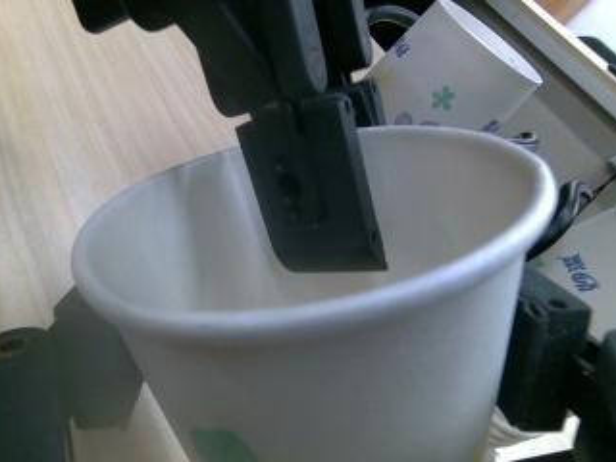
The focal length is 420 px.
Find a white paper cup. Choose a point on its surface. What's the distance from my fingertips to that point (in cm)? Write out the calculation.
Where the fingertips would meet: at (298, 254), depth ≈ 11.2 cm
White paper cup: at (457, 81), depth ≈ 15.4 cm
Ahead = object depth − fingertip depth = 15.4 − 11.2 = 4.2 cm
Right of the fingertips ≈ 6.2 cm
Down from the fingertips ≈ -6.1 cm
Total distance = √(ahead² + right² + down²) = √(4.2² + 6.2² + (-6.1)²) = 9.7 cm
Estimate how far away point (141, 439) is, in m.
0.154
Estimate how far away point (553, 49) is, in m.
1.281
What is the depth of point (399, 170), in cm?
9.2
